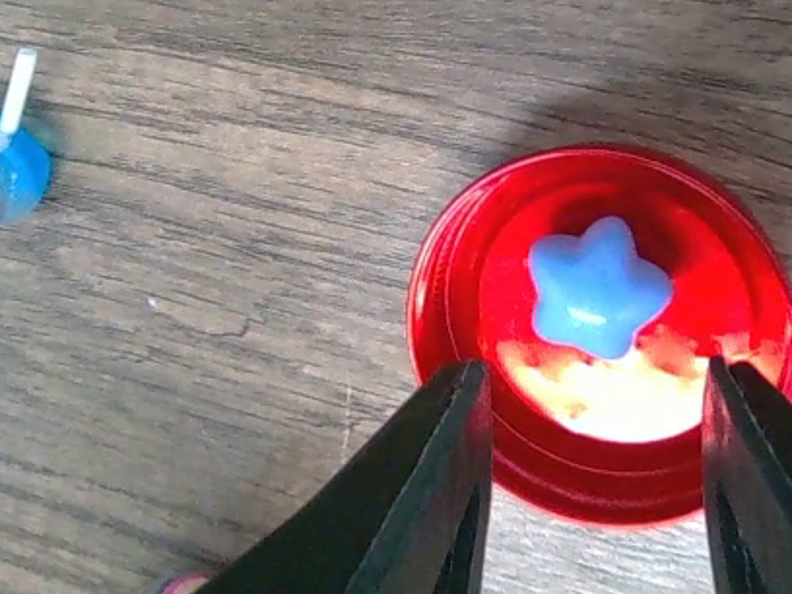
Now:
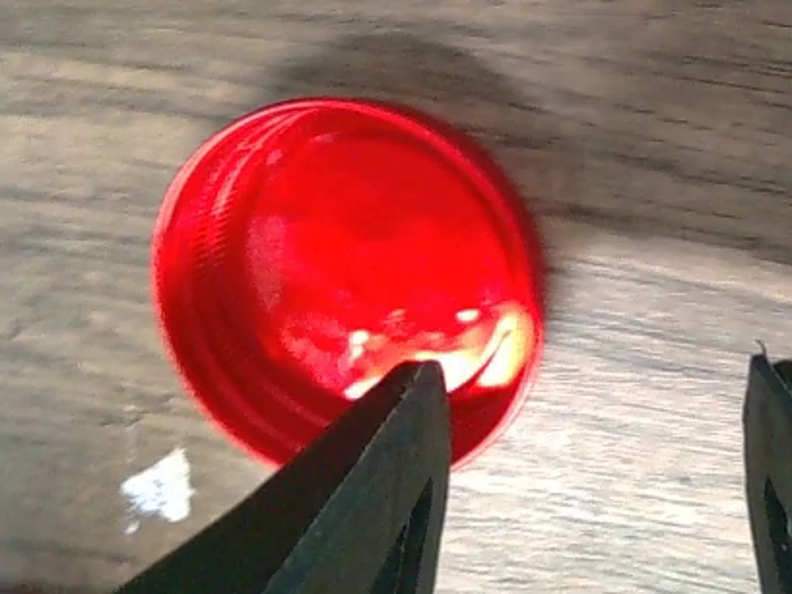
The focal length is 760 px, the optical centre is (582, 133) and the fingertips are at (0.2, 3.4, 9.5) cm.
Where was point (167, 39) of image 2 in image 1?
[421, 68]
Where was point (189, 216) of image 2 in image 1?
[442, 248]
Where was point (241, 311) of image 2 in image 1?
[474, 340]
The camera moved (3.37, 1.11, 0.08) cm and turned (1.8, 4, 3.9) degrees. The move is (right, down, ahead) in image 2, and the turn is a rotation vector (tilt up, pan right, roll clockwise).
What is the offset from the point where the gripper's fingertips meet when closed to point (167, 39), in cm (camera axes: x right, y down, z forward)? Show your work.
Match in image 1: (421, 68)
Lens distortion: small
Corrected for the turn = (421, 68) rotated by (-1.8, -4, -3.9) degrees = (362, 104)
Shift in x = 362 - 167 = 195 px
Pixels from centre = 362 - 582 = -220 px
Depth = (focal length · move right - pixels from centre · move ahead) / shift = (760 · 3.37 - (-220) · 0.08) / 195 = (2561.2 - (-17.6)) / 195 = 2578.8 / 195 = 13.2 cm
Right of the camera = (x - centre x) · depth / focal length = (167 - 582) · 13.2 / 760 = -7.2 cm
Down from the camera = (y - centre y) · depth / focal length = (39 - 133) · 13.2 / 760 = -1.6 cm
Offset = (right, down, depth) - fingertips = (-7.2, -1.6, 13.2) - (0.2, 3.4, 9.5) = (-7.4, -5.0, 3.7) cm
Would closing now pinch that exact spot? no
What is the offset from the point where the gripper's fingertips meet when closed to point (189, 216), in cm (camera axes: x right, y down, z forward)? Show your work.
Match in image 1: (442, 248)
Lens distortion: small
Corrected for the turn = (442, 248) rotated by (-1.8, -4, -3.9) degrees = (395, 286)
Shift in x = 395 - 189 = 206 px
Pixels from centre = 395 - 582 = -187 px
Depth = (focal length · move right - pixels from centre · move ahead) / shift = (760 · 3.37 - (-187) · 0.08) / 206 = (2561.2 - (-14.96)) / 206 = 2576.16 / 206 = 12.5 cm
Right of the camera = (x - centre x) · depth / focal length = (189 - 582) · 12.5 / 760 = -6.5 cm
Down from the camera = (y - centre y) · depth / focal length = (216 - 133) · 12.5 / 760 = 1.4 cm
Offset = (right, down, depth) - fingertips = (-6.5, 1.4, 12.5) - (0.2, 3.4, 9.5) = (-6.7, -2.0, 3.0) cm
Would closing now pinch that exact spot? no
